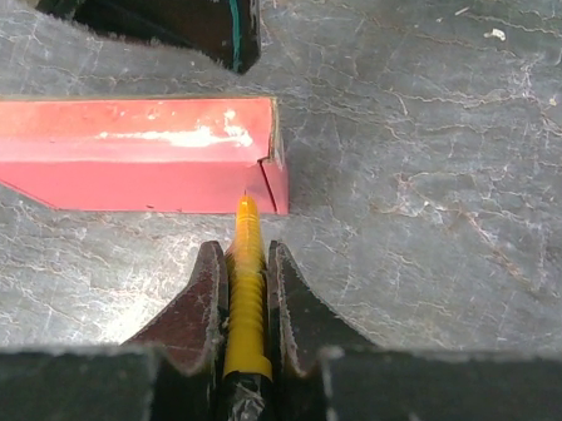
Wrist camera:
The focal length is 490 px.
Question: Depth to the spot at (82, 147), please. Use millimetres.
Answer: 179 mm

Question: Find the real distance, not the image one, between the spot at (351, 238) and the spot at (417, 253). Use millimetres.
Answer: 33 mm

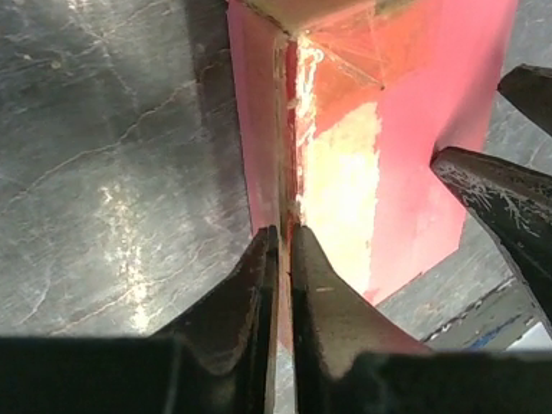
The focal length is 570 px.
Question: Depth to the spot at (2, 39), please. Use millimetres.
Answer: 102 mm

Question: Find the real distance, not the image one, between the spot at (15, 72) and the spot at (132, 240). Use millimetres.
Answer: 58 mm

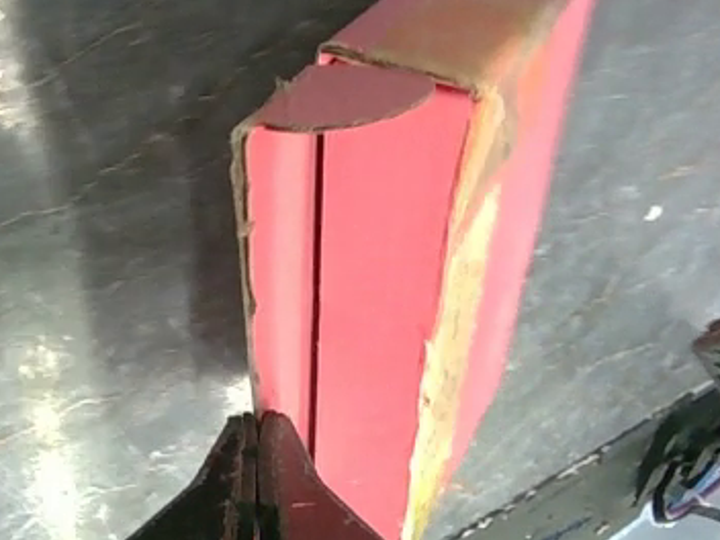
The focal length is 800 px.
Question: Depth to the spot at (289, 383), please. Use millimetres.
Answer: 140 mm

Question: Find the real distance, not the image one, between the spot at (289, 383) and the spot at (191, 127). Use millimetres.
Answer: 54 mm

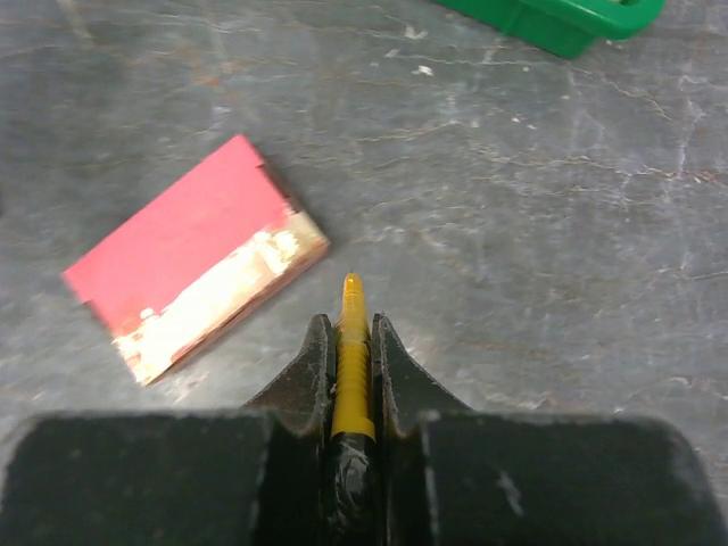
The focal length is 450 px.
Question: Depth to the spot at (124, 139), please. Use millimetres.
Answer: 274 mm

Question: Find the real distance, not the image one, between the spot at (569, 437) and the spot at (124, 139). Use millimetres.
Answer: 306 mm

